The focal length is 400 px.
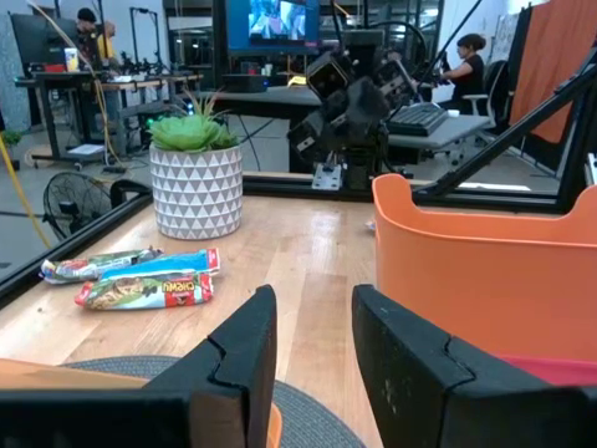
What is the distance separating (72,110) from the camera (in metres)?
3.450

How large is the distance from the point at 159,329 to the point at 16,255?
2.374m

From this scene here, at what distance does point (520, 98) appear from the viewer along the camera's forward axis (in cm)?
373.4

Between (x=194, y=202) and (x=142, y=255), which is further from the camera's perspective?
(x=194, y=202)

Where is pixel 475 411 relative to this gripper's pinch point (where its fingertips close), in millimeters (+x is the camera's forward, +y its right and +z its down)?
(-56, 20, 5)

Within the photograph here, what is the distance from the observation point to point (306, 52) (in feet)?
4.859

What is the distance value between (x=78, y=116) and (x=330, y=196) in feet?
11.453

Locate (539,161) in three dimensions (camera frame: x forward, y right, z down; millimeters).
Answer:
(3709, 2140, -559)

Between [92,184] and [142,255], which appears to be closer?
[142,255]

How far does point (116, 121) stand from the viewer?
3495 mm

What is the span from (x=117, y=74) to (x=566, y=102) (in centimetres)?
378.0

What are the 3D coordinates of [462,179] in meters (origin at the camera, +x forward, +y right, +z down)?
(0.705, 0.278, -0.075)

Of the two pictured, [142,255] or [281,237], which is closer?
[142,255]

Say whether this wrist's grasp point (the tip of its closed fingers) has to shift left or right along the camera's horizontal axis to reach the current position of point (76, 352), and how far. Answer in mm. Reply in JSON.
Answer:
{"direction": "left", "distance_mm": 199}

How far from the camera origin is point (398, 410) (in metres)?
0.078

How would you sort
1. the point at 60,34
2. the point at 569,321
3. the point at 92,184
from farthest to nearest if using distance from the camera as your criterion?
1. the point at 60,34
2. the point at 92,184
3. the point at 569,321

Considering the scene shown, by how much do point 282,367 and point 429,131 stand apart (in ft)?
2.813

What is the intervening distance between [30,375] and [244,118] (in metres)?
1.039

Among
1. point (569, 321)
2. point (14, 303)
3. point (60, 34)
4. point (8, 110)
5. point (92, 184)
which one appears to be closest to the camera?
point (569, 321)

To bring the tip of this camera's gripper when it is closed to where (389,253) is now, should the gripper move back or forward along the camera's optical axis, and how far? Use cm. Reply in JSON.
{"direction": "forward", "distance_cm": 21.6}

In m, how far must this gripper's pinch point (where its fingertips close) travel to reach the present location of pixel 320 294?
0.342

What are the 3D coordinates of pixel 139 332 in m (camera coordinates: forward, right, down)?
(0.370, -0.150, 0.103)

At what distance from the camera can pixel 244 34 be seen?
47.43 inches

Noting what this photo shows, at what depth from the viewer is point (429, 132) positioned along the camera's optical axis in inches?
40.78

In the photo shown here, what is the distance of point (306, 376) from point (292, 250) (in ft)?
0.771

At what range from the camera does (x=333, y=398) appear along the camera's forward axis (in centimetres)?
30.7

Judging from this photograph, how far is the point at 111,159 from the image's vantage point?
3469 millimetres
